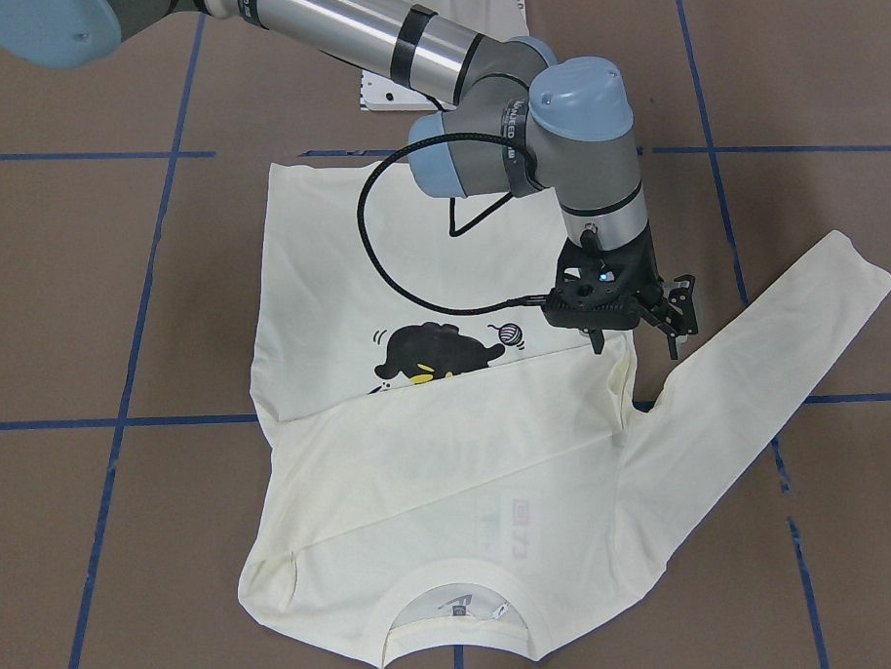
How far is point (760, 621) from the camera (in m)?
0.744
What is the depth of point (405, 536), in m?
0.769
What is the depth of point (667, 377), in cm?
86.6
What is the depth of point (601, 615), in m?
0.743
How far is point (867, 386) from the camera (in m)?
0.878
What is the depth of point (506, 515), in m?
0.783
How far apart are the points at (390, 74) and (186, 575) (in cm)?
58.3
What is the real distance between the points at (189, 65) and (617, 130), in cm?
81.5
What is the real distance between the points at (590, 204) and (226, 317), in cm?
53.9
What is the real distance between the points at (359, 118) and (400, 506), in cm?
58.3
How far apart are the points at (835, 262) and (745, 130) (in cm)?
26.0
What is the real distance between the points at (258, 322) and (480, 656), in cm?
48.5
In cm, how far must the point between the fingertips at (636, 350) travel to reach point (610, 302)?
18.9
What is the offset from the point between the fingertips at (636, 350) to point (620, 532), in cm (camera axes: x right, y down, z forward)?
-1.1, 21.2, 3.3
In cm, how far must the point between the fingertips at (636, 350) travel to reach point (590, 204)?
23.1
